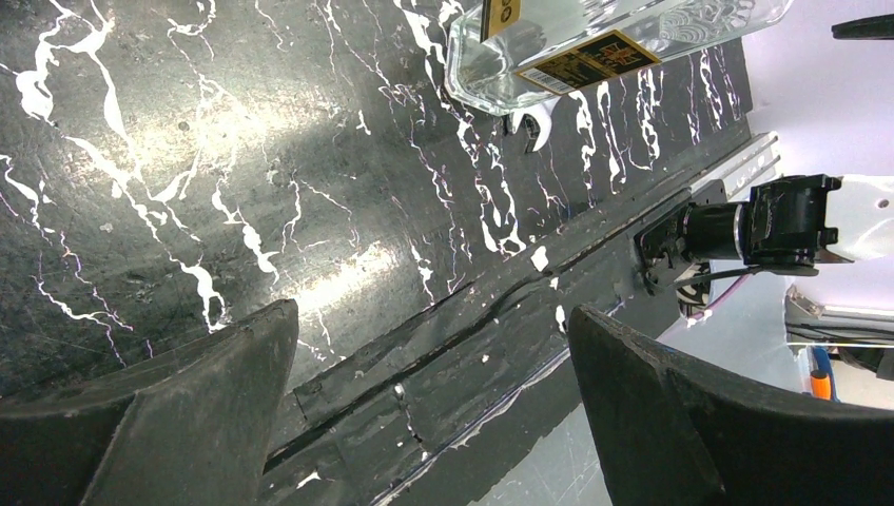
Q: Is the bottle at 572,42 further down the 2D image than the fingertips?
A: no
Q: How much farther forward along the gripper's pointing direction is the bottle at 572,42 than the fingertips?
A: 16.0 cm
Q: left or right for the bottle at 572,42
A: right
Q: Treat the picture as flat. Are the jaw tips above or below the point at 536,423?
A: above
